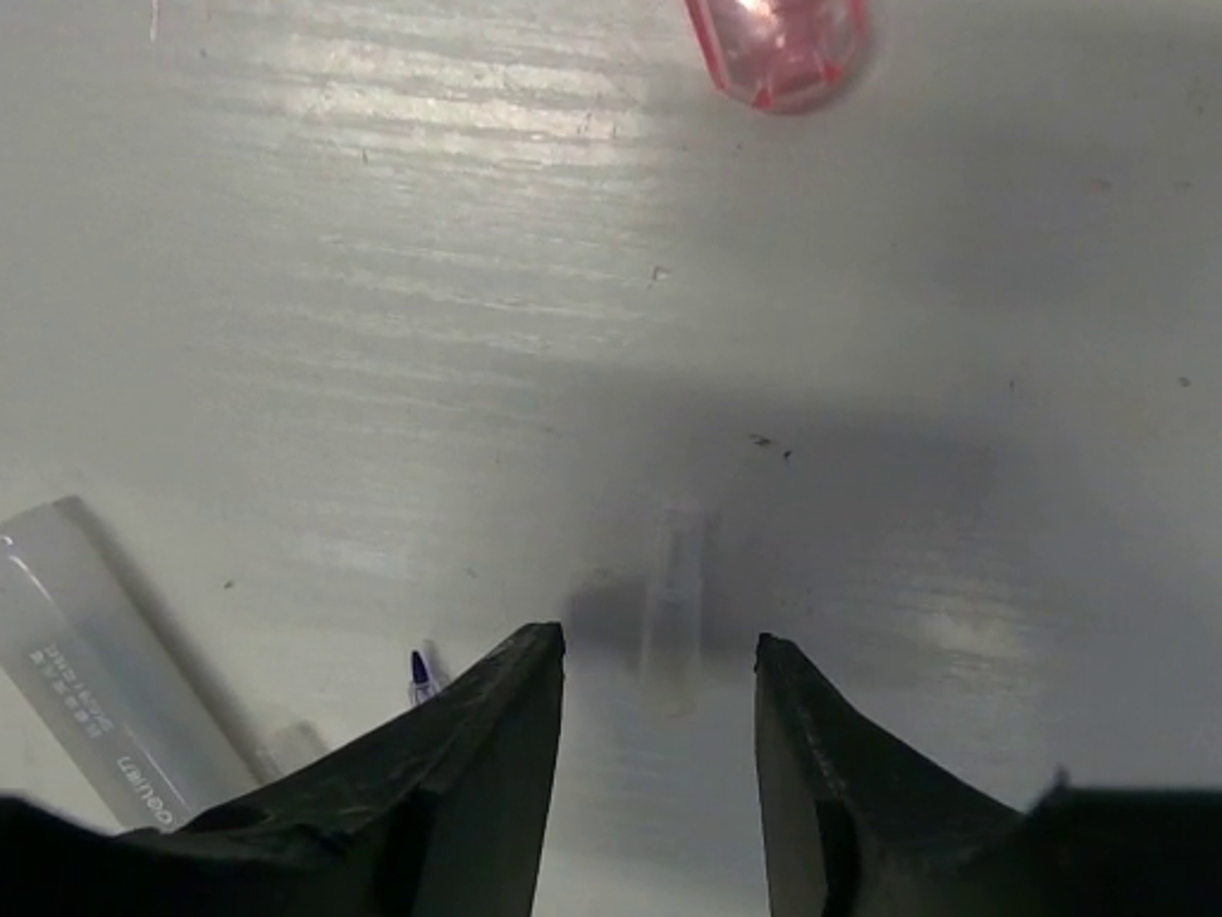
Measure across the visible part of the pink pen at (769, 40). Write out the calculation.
True size ≈ 2.3 cm
Edges: (698, 40), (872, 40)
Size in the image = 872 - 698 = 174 px
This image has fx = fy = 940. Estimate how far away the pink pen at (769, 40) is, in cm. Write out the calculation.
Distance from the camera = focal length · true size / size in the image = 940 · 2.3 / 174 = 12.4 cm
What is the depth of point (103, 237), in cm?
13.8
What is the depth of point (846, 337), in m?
0.138
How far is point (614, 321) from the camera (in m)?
0.139
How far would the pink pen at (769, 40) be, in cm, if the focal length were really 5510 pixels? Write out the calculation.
Distance from the camera = focal length · true size / size in the image = 5510 · 2.3 / 174 = 72.8 cm
